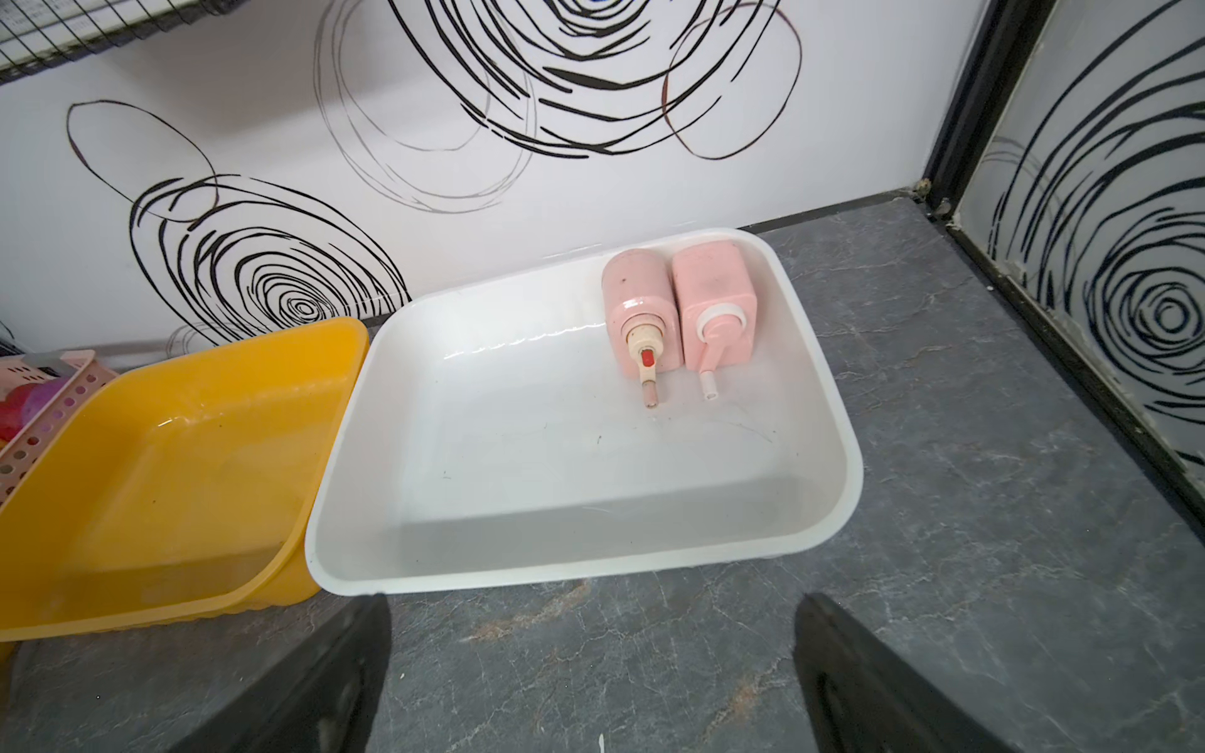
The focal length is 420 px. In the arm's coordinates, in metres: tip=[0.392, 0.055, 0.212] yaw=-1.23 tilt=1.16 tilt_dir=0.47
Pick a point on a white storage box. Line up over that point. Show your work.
White storage box: at (585, 566)
Spot straight below the gripper: (684, 692)
Gap right in the image ~ -0.039 m
Gap up in the image ~ 0.048 m
Image right, in the arm's axes = (cos(yaw), sin(yaw)) = (cos(-1.23), sin(-1.23)) = (0.334, -0.942)
Image up, in the arm's axes = (-sin(yaw), cos(yaw)) = (0.942, 0.334)
Move = gap right * image right + gap up * image up = -0.039 * (0.334, -0.942) + 0.048 * (0.942, 0.334) = (0.032, 0.053) m
Goal = tip + move = (0.392, 0.055) + (0.032, 0.053) = (0.424, 0.108) m
Distance to move = sqrt(0.032**2 + 0.053**2) = 0.062 m
Lined up already (within 0.02 m)? 0.062 >= 0.02, so no
